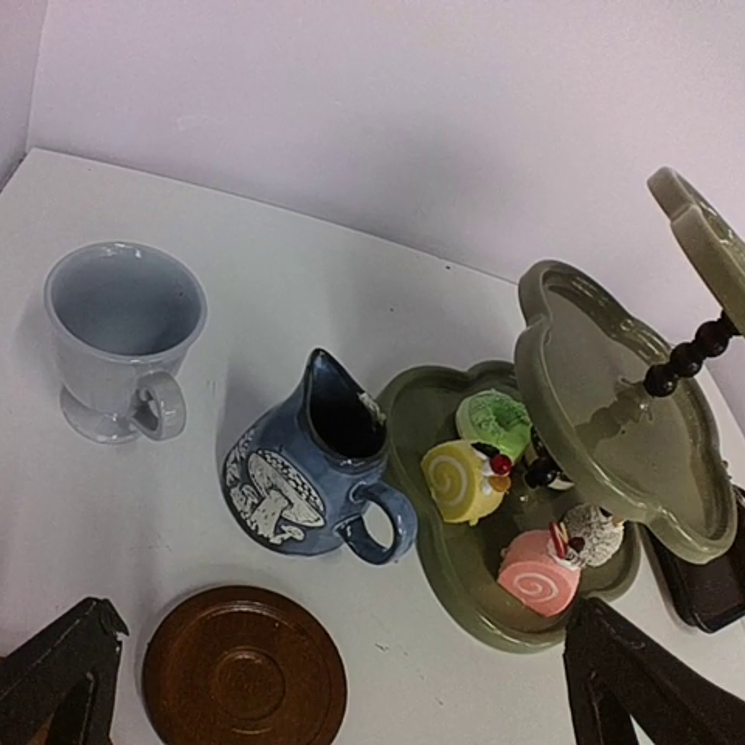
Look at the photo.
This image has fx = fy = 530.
Which direction word would mislead someone about where the pale cup is relative to the blue jug, left or right?
Answer: right
If the green donut were stacked directly on top of the blue jug, which way would the green donut have to shift sideways in the image: left or right?
Answer: left
If the pale cup were nudged slightly to the right from the camera's view, would the pale cup and the pink roll at (539,576) end up closer together or further apart?
Answer: closer together
If the camera pans right, does the green donut leave the frame earlier or later than whatever is at the centre right now?
Answer: later
Pulled directly away from the camera, would the green donut lead the way ahead of the blue jug?
Answer: yes
